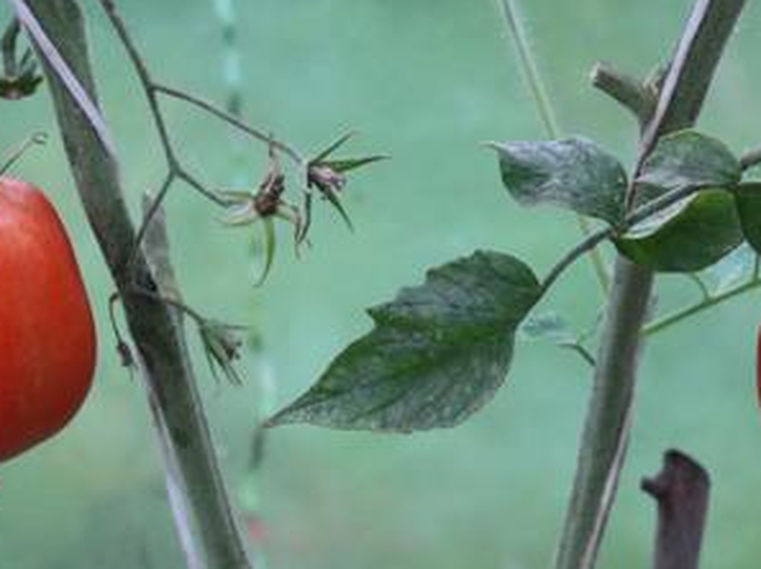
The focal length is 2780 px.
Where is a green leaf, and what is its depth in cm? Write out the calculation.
Position in the image: (426, 352)
Edges: (270, 426), (534, 275)
Span in pixels = sqrt((534 - 270)^2 + (426 - 275)^2) = 304 px
Real span ≈ 6.5 cm
Distance = focal length * real span / span in pixels = 2780 * 6.5 / 304 = 59.4 cm
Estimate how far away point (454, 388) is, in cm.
59.9
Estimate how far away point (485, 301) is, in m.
0.600
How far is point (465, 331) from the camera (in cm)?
60.0
